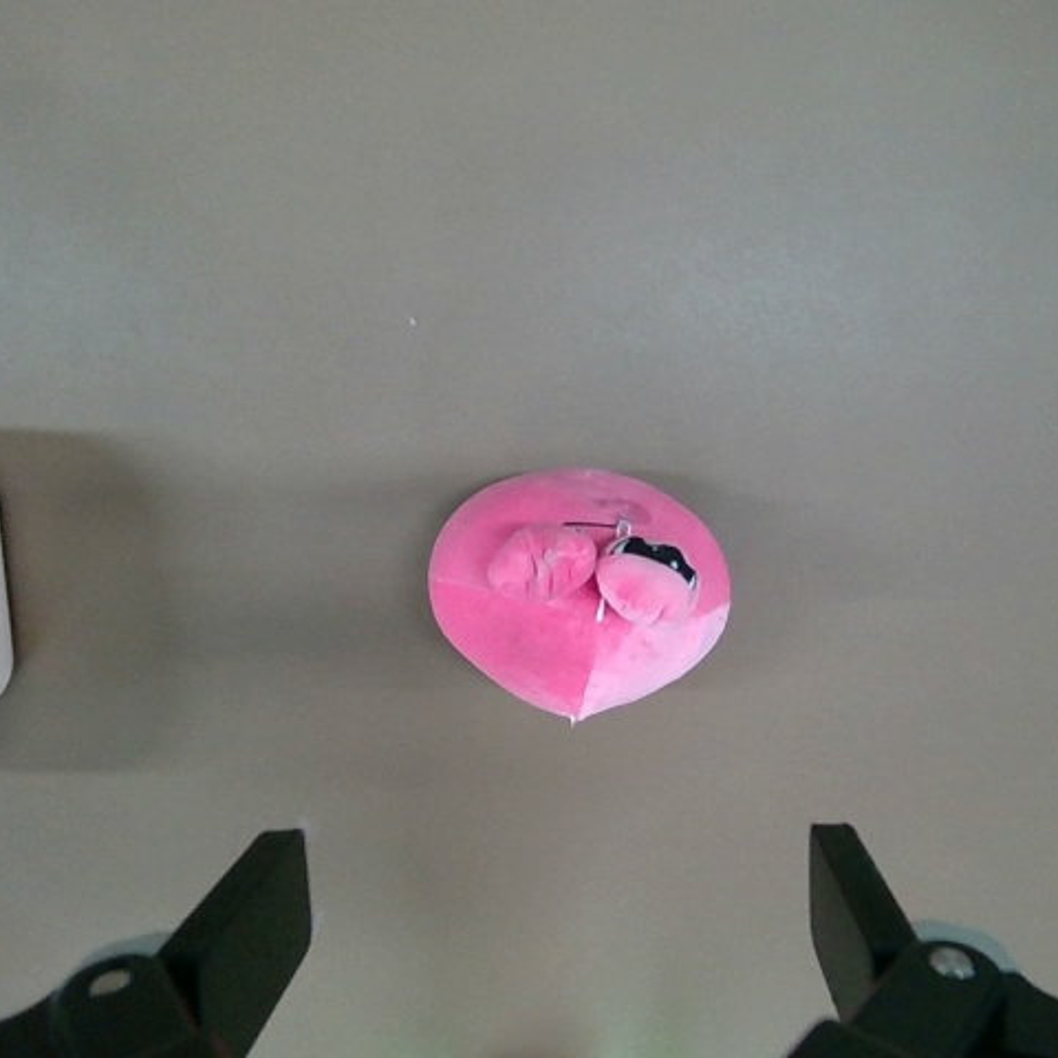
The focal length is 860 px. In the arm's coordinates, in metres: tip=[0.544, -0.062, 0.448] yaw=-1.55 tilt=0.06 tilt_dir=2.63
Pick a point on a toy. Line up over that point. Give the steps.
Toy: pixel (578, 583)
Spot straight below the gripper: (606, 550)
Gap right in the image: about -0.015 m
Gap up in the image: about -0.017 m
Image right, in the arm's axes = (cos(yaw), sin(yaw)) = (cos(-1.55), sin(-1.55)) = (0.021, -1.000)
Image up, in the arm's axes = (-sin(yaw), cos(yaw)) = (1.000, 0.021)
Move = gap right * image right + gap up * image up = -0.015 * (0.021, -1.000) + (-0.017) * (1.000, 0.021) = (-0.017, 0.015) m
Target = tip + move = (0.544, -0.062) + (-0.017, 0.015) = (0.527, -0.047) m
Distance to move = sqrt((-0.017)^2 + 0.015^2) = 0.023 m
Lined up already (within 0.02 m)? 0.023 >= 0.02, so no
